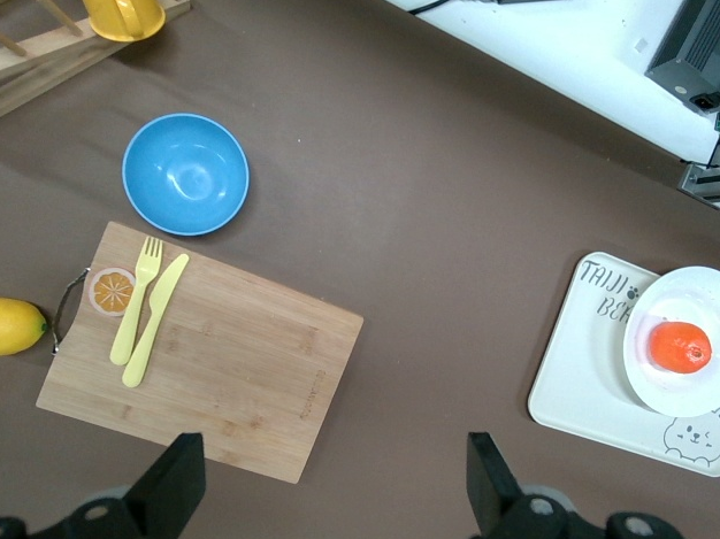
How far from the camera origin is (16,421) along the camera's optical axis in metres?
0.537

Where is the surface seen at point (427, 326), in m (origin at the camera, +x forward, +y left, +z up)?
(0.616, -0.093, -0.080)

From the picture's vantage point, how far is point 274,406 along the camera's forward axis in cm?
57.3

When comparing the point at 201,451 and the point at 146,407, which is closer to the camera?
the point at 201,451

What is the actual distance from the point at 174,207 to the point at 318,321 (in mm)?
223

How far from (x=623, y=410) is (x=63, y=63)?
2.902 feet

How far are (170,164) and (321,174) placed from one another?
18.2cm

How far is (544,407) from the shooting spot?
65.0 centimetres

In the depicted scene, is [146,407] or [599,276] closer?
[146,407]

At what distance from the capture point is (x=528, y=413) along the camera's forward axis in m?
0.649

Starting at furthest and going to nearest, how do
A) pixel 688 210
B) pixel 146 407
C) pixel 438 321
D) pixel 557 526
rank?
pixel 688 210
pixel 438 321
pixel 146 407
pixel 557 526

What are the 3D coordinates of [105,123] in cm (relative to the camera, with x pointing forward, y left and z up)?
(53.5, 30.6, 17.5)

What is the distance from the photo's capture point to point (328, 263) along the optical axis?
1.933 feet

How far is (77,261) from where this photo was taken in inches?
21.18

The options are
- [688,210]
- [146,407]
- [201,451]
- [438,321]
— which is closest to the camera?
[201,451]

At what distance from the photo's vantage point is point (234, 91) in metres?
0.558

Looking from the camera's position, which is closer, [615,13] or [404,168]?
[404,168]

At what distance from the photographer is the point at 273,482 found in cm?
59.1

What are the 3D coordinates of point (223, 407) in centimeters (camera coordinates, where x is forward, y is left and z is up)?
(56.3, 17.3, -17.5)

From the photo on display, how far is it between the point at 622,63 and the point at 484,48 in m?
0.220

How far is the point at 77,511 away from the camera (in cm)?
10.4

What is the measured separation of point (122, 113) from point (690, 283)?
0.822 m

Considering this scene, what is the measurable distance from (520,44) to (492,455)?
0.647 metres
